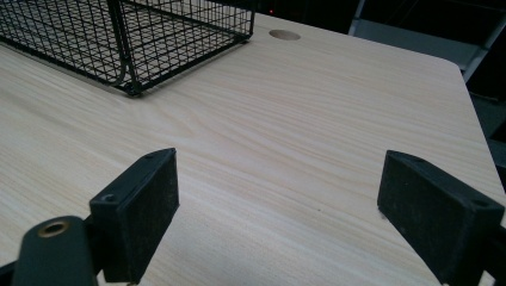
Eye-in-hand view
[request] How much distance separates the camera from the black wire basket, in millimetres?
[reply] 396 millimeters
